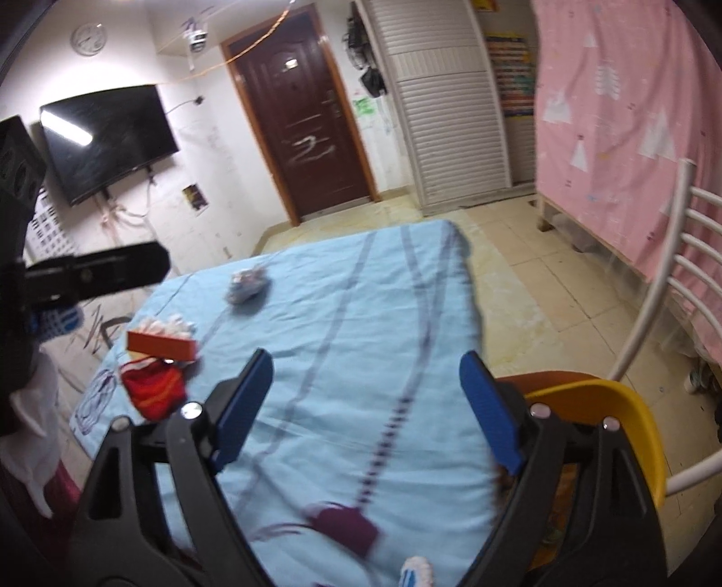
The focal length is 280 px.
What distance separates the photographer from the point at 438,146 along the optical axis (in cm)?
171.9

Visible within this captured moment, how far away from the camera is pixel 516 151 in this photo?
174.7 cm

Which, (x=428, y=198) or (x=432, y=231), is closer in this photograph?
(x=432, y=231)

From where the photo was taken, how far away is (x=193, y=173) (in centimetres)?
162.5

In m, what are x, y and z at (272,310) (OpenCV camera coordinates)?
(-0.103, 0.028, 0.296)

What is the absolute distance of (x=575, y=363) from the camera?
0.809 metres

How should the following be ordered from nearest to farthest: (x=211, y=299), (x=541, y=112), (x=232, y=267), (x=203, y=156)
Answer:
(x=211, y=299), (x=232, y=267), (x=541, y=112), (x=203, y=156)

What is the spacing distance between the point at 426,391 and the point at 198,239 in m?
1.871

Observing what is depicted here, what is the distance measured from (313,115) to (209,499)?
261.8 centimetres

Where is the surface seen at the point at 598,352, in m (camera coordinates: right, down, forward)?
(0.927, 0.269, 0.791)

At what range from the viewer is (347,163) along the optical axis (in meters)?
2.384

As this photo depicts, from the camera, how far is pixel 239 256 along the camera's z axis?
2103mm

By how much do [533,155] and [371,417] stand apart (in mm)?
2362

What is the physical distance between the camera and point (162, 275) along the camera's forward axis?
0.094 metres

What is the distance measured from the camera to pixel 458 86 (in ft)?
4.769

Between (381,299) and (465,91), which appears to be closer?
(381,299)

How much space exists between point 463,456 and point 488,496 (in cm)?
3.0
